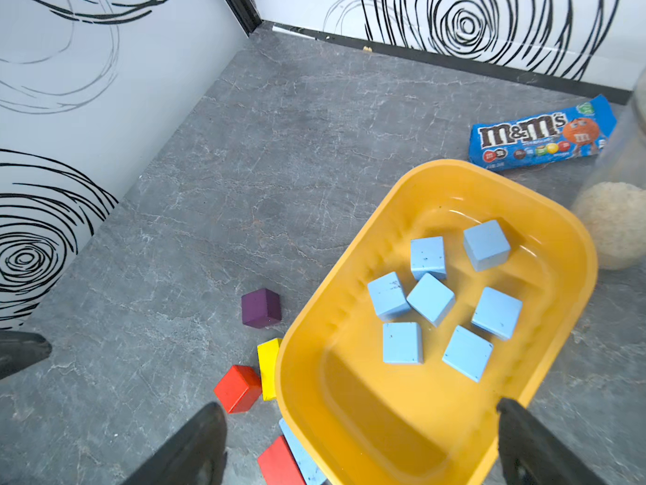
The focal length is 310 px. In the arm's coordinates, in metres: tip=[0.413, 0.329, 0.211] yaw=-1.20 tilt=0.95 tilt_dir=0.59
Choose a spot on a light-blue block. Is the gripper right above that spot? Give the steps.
Light-blue block: pixel (467, 354)
Where the gripper would land: (427, 408)
Gap right in the image ~ 0.038 m
Gap up in the image ~ 0.036 m
Image right, in the arm's axes = (cos(yaw), sin(yaw)) = (cos(-1.20), sin(-1.20)) = (0.362, -0.932)
Image up, in the arm's axes = (-sin(yaw), cos(yaw)) = (0.932, 0.362)
Move = gap right * image right + gap up * image up = 0.038 * (0.362, -0.932) + 0.036 * (0.932, 0.362) = (0.047, -0.022) m
Goal = tip + move = (0.413, 0.329) + (0.047, -0.022) = (0.460, 0.307) m
Length of the move = sqrt(0.047**2 + (-0.022)**2) = 0.052 m
Lined up (within 0.02 m)? 0.052 >= 0.02, so no
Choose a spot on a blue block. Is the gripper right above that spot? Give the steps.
Blue block: pixel (498, 309)
Where the gripper would land: (427, 408)
Gap right in the image ~ 0.064 m
Gap up in the image ~ 0.066 m
Image right, in the arm's axes = (cos(yaw), sin(yaw)) = (cos(-1.20), sin(-1.20)) = (0.362, -0.932)
Image up, in the arm's axes = (-sin(yaw), cos(yaw)) = (0.932, 0.362)
Move = gap right * image right + gap up * image up = 0.064 * (0.362, -0.932) + 0.066 * (0.932, 0.362) = (0.085, -0.036) m
Goal = tip + move = (0.413, 0.329) + (0.085, -0.036) = (0.498, 0.293) m
Length of the move = sqrt(0.085**2 + (-0.036)**2) = 0.092 m
Lined up (within 0.02 m)? 0.092 >= 0.02, so no
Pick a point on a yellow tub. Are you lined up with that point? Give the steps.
Yellow tub: pixel (395, 428)
Where the gripper would land: (427, 408)
Gap right in the image ~ -0.027 m
Gap up in the image ~ -0.015 m
Image right, in the arm's axes = (cos(yaw), sin(yaw)) = (cos(-1.20), sin(-1.20)) = (0.362, -0.932)
Image up, in the arm's axes = (-sin(yaw), cos(yaw)) = (0.932, 0.362)
Move = gap right * image right + gap up * image up = -0.027 * (0.362, -0.932) + (-0.015) * (0.932, 0.362) = (-0.024, 0.020) m
Goal = tip + move = (0.413, 0.329) + (-0.024, 0.020) = (0.389, 0.349) m
Length of the move = sqrt((-0.024)**2 + 0.020**2) = 0.031 m
Lined up (within 0.02 m)? 0.031 >= 0.02, so no
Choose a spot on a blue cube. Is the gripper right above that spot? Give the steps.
Blue cube: pixel (427, 249)
Where the gripper would land: (427, 408)
Gap right in the image ~ 0.013 m
Gap up in the image ~ 0.121 m
Image right, in the arm's axes = (cos(yaw), sin(yaw)) = (cos(-1.20), sin(-1.20)) = (0.362, -0.932)
Image up, in the arm's axes = (-sin(yaw), cos(yaw)) = (0.932, 0.362)
Move = gap right * image right + gap up * image up = 0.013 * (0.362, -0.932) + 0.121 * (0.932, 0.362) = (0.117, 0.032) m
Goal = tip + move = (0.413, 0.329) + (0.117, 0.032) = (0.530, 0.361) m
Length of the move = sqrt(0.117**2 + 0.032**2) = 0.121 m
Lined up (within 0.02 m)? 0.121 >= 0.02, so no
